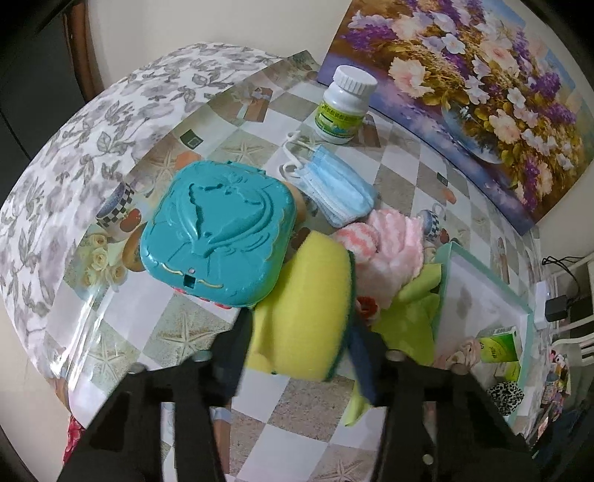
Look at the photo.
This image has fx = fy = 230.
### Estimate how far the point at column 488, row 276 lies from the point at column 199, row 119 in the physical scene.
Roughly 44.5 cm.

### Estimate the distance from the camera to the point at column 199, row 119.
Roughly 22.8 cm.

### I'm checking: the point at column 212, row 81 further than 60 cm from the camera? Answer yes or no.
No.

### Does the camera see the point at column 375, row 338 from a shorter distance than the point at column 281, row 192? Answer yes or no.
Yes.

### If I'm looking through this camera, how far away is the point at column 488, row 276?
Roughly 24.1 cm.

